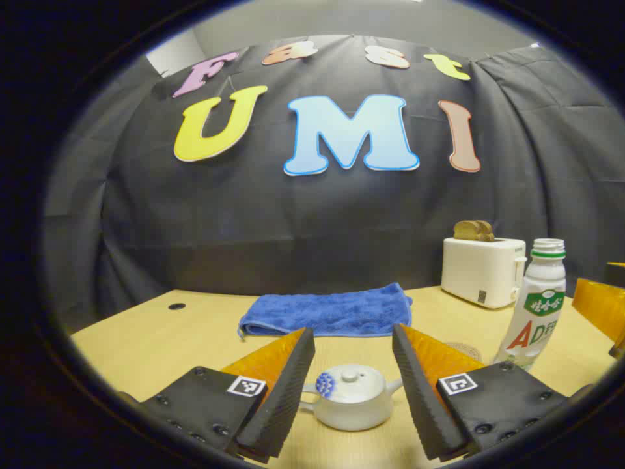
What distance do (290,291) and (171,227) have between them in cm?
46.8

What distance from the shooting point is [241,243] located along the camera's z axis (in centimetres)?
56.0

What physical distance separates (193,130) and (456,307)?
38.65 inches

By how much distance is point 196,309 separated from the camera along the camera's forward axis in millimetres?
447

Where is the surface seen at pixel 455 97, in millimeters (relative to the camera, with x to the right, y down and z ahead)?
(468, -564, 437)

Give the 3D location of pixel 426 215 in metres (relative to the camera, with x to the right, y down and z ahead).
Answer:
(0.297, -0.057, 0.482)

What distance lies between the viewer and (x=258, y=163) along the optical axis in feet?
1.797

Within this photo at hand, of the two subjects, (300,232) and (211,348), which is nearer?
(211,348)

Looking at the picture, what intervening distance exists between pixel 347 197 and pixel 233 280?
42.0 cm

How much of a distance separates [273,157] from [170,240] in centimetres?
46.1

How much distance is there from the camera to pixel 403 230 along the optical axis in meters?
0.497

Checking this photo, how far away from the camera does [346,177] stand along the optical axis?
1.706 ft

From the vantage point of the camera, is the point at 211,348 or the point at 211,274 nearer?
the point at 211,348

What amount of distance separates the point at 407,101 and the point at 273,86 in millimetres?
457

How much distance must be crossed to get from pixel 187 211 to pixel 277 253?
34.5 cm

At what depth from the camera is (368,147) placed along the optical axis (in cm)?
50.5

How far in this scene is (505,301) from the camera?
28.2cm

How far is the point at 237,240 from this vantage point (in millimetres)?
561

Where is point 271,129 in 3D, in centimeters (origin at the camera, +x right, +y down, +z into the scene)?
(-13.6, -34.9, 53.7)

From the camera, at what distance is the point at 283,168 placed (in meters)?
0.539
